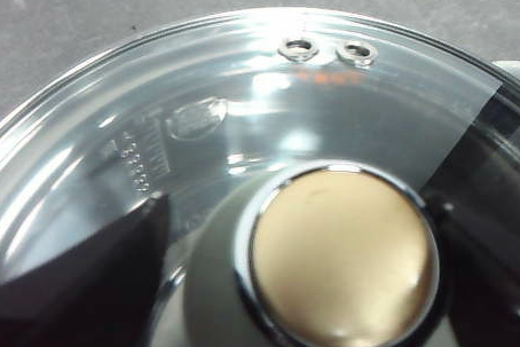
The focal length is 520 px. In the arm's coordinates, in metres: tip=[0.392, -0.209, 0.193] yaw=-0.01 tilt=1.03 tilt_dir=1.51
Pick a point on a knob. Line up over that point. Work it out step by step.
Knob: pixel (343, 262)
Spot straight below the gripper: (295, 208)
Offset right in the image ≈ 0.008 m
Offset up in the image ≈ -0.021 m
Image right, in the arm's axes = (cos(yaw), sin(yaw)) = (cos(-0.01), sin(-0.01)) = (1.000, -0.010)
Image up, in the arm's axes = (-sin(yaw), cos(yaw)) = (0.010, 1.000)
Move = offset right × image right + offset up × image up = 0.008 × (1.000, -0.010) + (-0.021) × (0.010, 1.000) = (0.008, -0.021) m
New position = tip + move = (0.392, -0.209) + (0.008, -0.021) = (0.400, -0.230) m
Length of the move = √(0.008² + (-0.021)²) = 0.022 m
Lined up to begin with (within 0.02 m)? 0.022 ≥ 0.02, so no
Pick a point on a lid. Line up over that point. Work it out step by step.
Lid: pixel (207, 136)
Spot straight below the gripper: (295, 208)
Offset right in the image ≈ -0.033 m
Offset up in the image ≈ 0.059 m
Image right, in the arm's axes = (cos(yaw), sin(yaw)) = (cos(-0.01), sin(-0.01)) = (1.000, -0.010)
Image up, in the arm's axes = (-sin(yaw), cos(yaw)) = (0.010, 1.000)
Move = offset right × image right + offset up × image up = -0.033 × (1.000, -0.010) + 0.059 × (0.010, 1.000) = (-0.032, 0.059) m
New position = tip + move = (0.392, -0.209) + (-0.032, 0.059) = (0.360, -0.150) m
Length of the move = √((-0.032)² + 0.059²) = 0.067 m
Lined up to begin with (within 0.02 m)? 0.067 ≥ 0.02, so no
